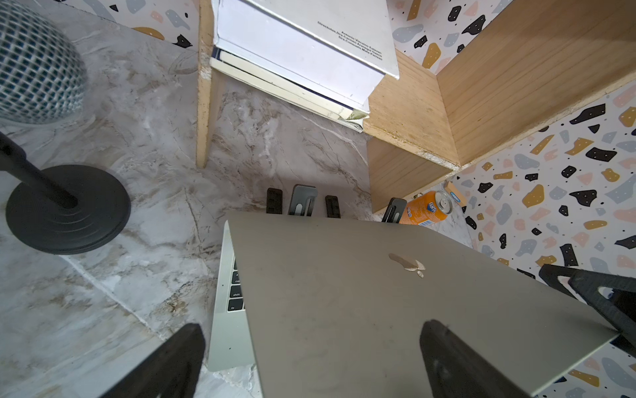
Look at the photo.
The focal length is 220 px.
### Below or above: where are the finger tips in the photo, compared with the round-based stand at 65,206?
In the photo, the finger tips are below the round-based stand at 65,206.

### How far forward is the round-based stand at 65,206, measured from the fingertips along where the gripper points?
Approx. 181mm.

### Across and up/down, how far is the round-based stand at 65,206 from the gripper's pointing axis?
You'd move 302mm left and 33mm down.

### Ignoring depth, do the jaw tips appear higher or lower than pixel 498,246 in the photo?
The jaw tips are lower in the photo.

